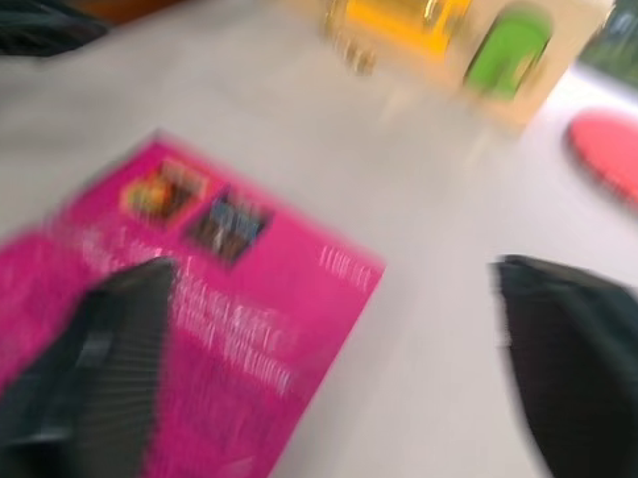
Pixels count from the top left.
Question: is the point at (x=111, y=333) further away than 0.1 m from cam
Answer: No

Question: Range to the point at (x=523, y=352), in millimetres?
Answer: 91 mm

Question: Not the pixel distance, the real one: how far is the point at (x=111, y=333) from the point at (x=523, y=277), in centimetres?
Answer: 6.7 cm

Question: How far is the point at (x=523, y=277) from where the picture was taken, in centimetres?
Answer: 9.2 cm

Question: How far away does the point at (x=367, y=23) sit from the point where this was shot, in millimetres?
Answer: 426 mm

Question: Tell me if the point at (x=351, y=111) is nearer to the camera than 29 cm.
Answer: No

